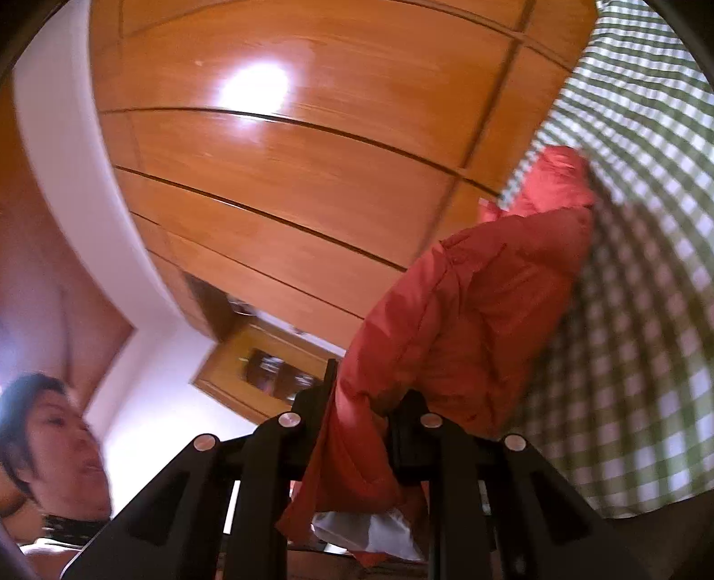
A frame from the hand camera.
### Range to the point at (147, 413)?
238.8cm

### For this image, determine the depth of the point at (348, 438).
7.2cm

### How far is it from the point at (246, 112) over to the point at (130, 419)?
356.8cm

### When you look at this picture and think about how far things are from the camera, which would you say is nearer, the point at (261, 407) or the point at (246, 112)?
the point at (246, 112)

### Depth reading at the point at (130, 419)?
226.5cm

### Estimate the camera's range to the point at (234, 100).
59.2cm

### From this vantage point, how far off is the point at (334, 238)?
90.2cm

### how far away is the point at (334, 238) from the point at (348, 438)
85.9cm

